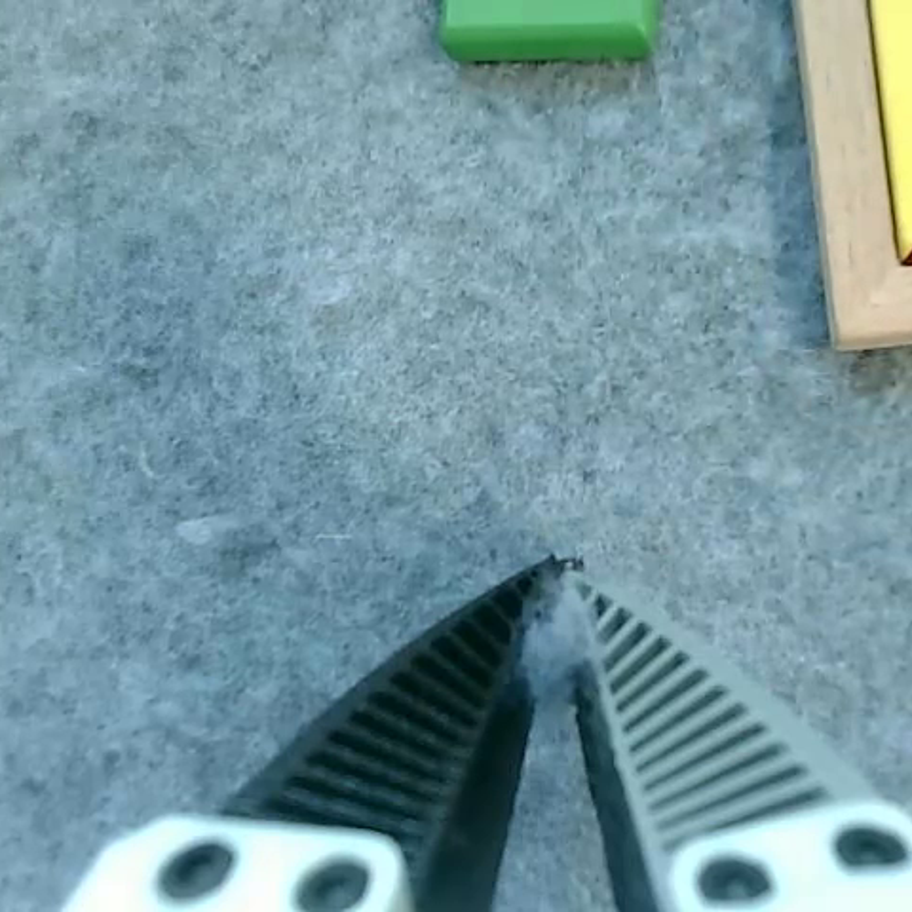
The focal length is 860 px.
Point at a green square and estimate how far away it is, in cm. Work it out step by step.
Pixel: (546, 29)
Opposite edges: (439, 31), (656, 31)
Apparent span = 656 - 439 = 217 px
Physical span ≈ 3.6 cm
Depth = focal length * physical span / apparent span = 860 * 3.6 / 217 = 14.3 cm
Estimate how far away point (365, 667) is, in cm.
14.3
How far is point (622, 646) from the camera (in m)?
0.104
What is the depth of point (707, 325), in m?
0.137
